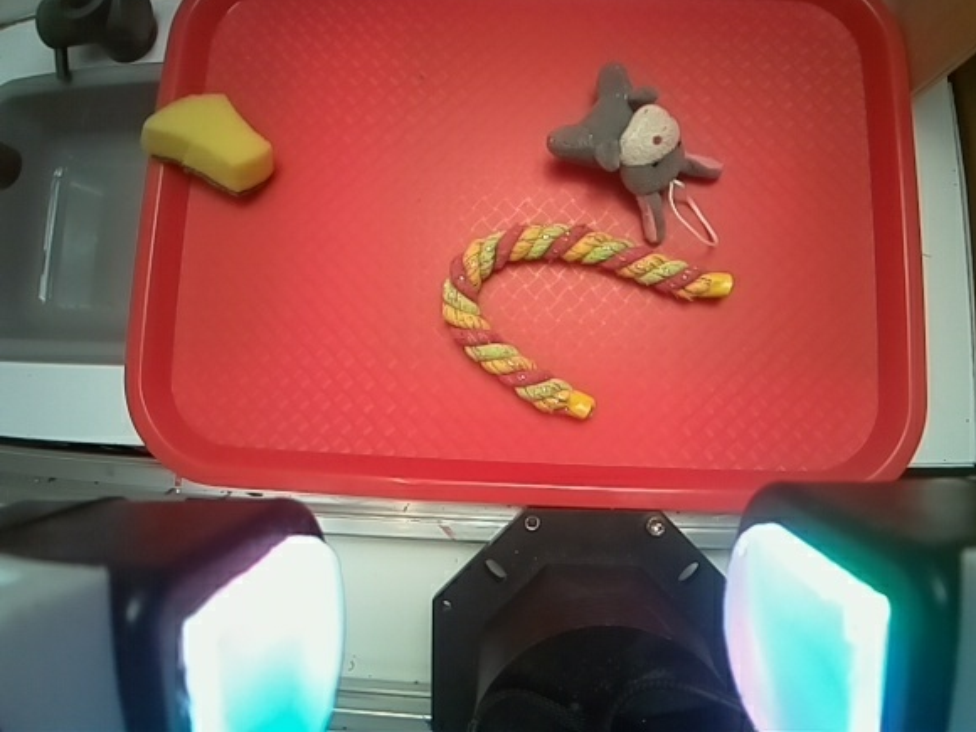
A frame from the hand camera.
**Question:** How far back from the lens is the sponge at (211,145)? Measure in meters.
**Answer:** Its depth is about 0.309 meters.

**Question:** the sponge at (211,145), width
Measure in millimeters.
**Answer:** Around 47 millimeters across.

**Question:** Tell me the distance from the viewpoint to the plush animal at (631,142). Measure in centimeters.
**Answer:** 30.5 centimeters.

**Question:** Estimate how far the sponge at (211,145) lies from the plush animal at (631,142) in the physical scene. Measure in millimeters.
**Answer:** That's roughly 239 millimeters.

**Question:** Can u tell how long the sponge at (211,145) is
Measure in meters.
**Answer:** Probably 0.076 meters.

